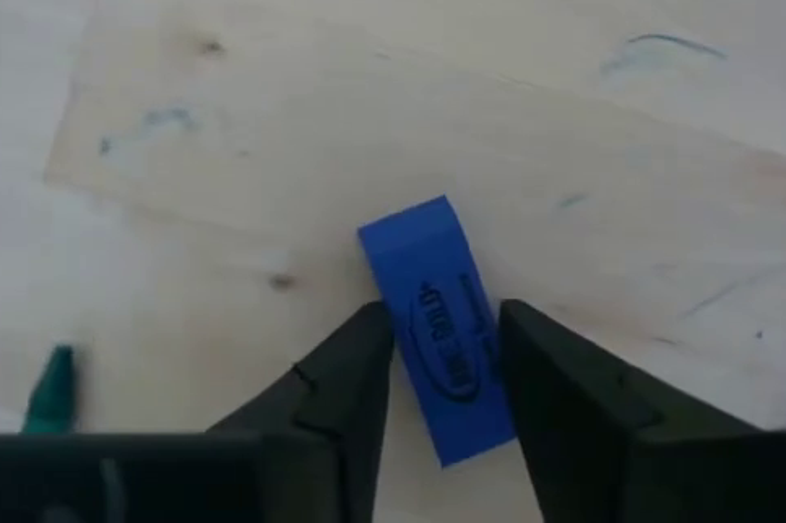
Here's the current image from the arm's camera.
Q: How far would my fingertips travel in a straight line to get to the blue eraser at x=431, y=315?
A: 0.021 m away.
